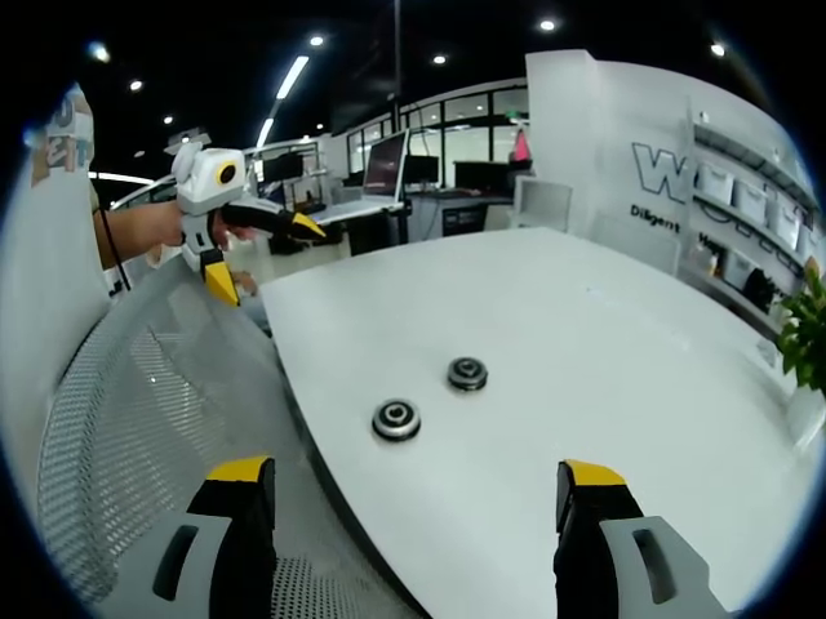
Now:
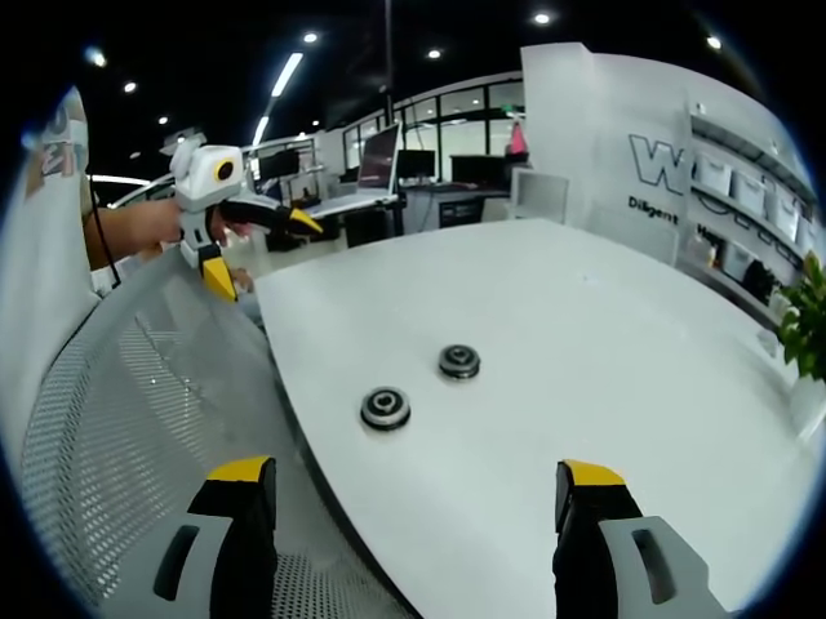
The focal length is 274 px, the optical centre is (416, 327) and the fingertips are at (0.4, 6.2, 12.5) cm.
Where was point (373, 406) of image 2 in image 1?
[385, 418]
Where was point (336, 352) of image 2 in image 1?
[344, 362]
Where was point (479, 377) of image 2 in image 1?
[486, 389]
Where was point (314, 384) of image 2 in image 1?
[322, 393]
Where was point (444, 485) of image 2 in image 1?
[453, 494]
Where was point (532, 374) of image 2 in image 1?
[537, 386]
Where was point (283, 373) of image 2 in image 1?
[292, 382]
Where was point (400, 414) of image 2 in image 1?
[411, 425]
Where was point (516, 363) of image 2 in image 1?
[522, 374]
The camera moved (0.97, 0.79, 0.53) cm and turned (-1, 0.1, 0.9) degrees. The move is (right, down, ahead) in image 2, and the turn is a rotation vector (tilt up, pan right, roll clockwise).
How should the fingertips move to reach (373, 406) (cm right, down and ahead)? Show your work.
Same point in image 1: (385, 418)
Lens distortion: small
With the camera's turn undone = (385, 418) rotated by (1, -0.1, -0.9) degrees = (386, 413)
Shift in x = 386 - 373 = 13 px
Pixels from centre = 386 - 416 = -30 px
Depth = (focal length * move right - pixels from centre * move ahead) / shift = (274 * 0.97 - (-30) * 0.53) / 13 = (265.78 - (-15.9)) / 13 = 281.68 / 13 = 21.7 cm
Right of the camera: about -3.5 cm
Down from the camera: about 6.6 cm
Offset = (right, down, depth) - fingertips = (-3.5, 6.6, 21.7) - (0.4, 6.2, 12.5) = (-3.9, 0.4, 9.2) cm
If I closed now, would that point be between the fingertips? no
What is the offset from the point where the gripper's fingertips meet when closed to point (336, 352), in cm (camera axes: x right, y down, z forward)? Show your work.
Same point in image 1: (344, 362)
Lens distortion: small
With the camera's turn undone = (344, 362) rotated by (1, -0.1, -0.9) degrees = (344, 358)
Shift in x = 344 - 336 = 8 px, too small to triangulate
Depth: about 31.6 cm
Right of the camera: about -9.6 cm
Down from the camera: about 3.0 cm
Offset = (right, down, depth) - fingertips = (-9.6, 3.0, 31.6) - (0.4, 6.2, 12.5) = (-10.0, -3.2, 19.1) cm
If I closed now, would that point be between the fingertips? no
